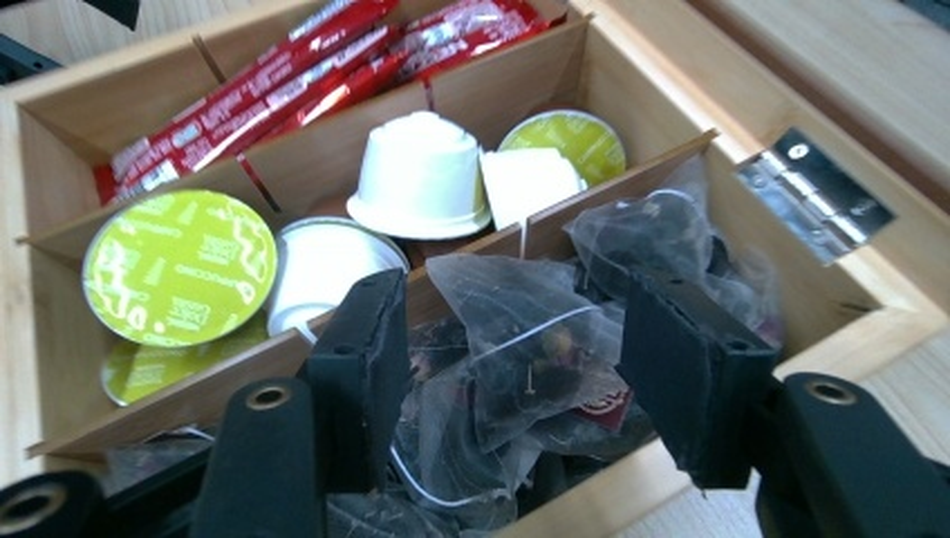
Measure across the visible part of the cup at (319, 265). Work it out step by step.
Physical size: about 4.0 cm
Endpoints: (269, 297), (373, 231)
Apparent size = sqrt((373 - 269)^2 + (297 - 231)^2) = 123 px
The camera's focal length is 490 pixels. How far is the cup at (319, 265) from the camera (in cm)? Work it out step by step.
Distance from the camera = focal length * physical size / apparent size = 490 * 4.0 / 123 = 15.9 cm
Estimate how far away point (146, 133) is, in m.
0.21
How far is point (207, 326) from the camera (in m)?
0.14
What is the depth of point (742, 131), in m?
0.15
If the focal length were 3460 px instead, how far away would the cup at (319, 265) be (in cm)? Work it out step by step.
Distance from the camera = focal length * physical size / apparent size = 3460 * 4.0 / 123 = 112.5 cm
